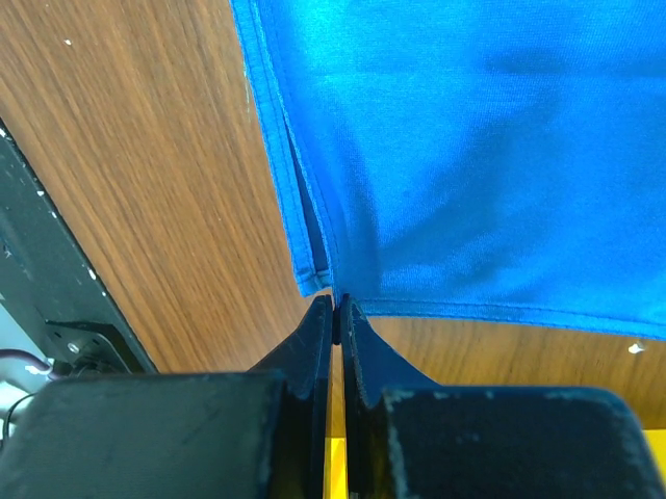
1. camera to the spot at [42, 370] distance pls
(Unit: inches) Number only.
14.3
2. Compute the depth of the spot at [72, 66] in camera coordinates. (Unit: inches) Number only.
6.7
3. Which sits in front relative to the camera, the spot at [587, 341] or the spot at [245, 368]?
spot at [587, 341]
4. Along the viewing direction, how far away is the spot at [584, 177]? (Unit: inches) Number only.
5.2
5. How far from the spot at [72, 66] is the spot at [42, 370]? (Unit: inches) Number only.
12.1
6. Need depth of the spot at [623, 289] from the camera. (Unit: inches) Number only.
5.9
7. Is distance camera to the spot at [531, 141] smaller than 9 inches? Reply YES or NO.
YES
